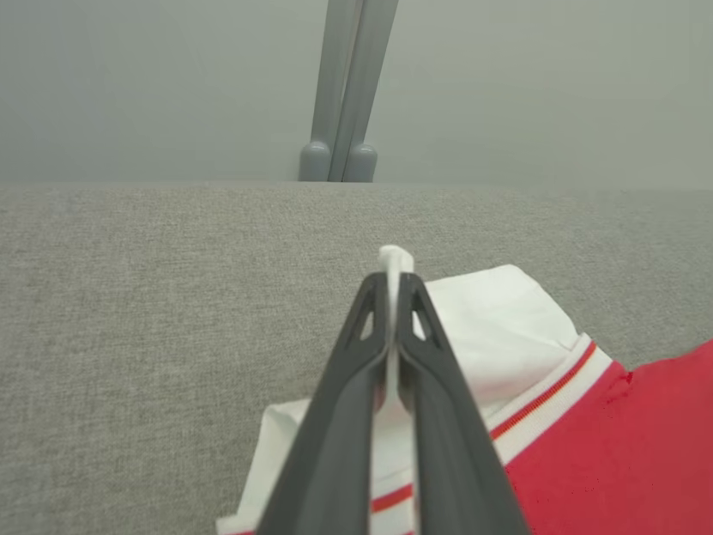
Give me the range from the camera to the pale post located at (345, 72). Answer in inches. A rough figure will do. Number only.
20
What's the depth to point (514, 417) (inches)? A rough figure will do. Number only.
6
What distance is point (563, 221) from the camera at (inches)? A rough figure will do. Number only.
12
